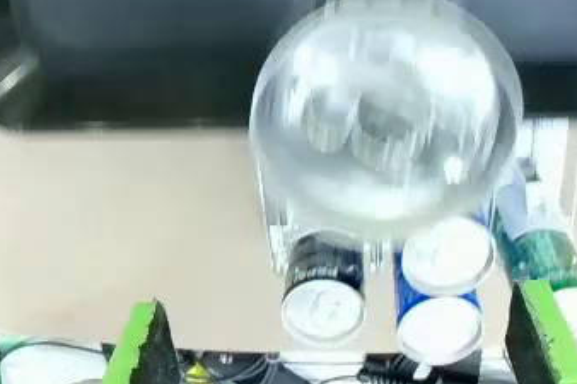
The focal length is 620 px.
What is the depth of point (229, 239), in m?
0.501
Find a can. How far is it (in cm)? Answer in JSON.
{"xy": [321, 299], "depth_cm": 36.3}
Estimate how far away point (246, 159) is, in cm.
46.9
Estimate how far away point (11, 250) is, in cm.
53.1
